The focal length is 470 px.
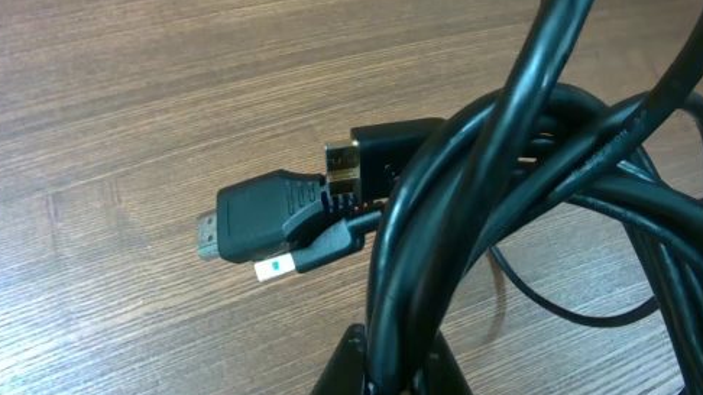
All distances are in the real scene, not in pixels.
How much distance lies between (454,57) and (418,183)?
1.059 ft

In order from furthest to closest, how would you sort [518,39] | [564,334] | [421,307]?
[518,39]
[564,334]
[421,307]

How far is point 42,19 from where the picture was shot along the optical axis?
354 mm

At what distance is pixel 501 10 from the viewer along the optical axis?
401mm

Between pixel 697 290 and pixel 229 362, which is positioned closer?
pixel 697 290

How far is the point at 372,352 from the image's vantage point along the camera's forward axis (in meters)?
0.080

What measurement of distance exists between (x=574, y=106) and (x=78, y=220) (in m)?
0.302

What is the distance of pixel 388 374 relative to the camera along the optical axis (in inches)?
3.12

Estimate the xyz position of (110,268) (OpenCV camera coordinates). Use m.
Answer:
(-0.143, 0.042, 0.295)

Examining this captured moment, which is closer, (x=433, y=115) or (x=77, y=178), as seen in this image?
(x=77, y=178)

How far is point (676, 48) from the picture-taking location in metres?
0.406

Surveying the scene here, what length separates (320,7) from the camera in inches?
15.03

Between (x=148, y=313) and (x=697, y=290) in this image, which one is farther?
(x=148, y=313)

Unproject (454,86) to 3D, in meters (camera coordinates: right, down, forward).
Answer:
(0.083, -0.089, 0.366)

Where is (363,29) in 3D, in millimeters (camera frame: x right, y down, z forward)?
(11, -136, 378)

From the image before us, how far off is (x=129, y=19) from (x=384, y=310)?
362mm

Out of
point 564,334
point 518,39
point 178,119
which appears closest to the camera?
point 564,334

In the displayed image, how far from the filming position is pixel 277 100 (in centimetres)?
34.7

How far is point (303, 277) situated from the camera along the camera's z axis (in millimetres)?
302

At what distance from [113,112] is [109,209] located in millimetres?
70

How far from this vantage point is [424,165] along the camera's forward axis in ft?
0.277

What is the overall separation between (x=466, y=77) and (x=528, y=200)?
11.96 inches
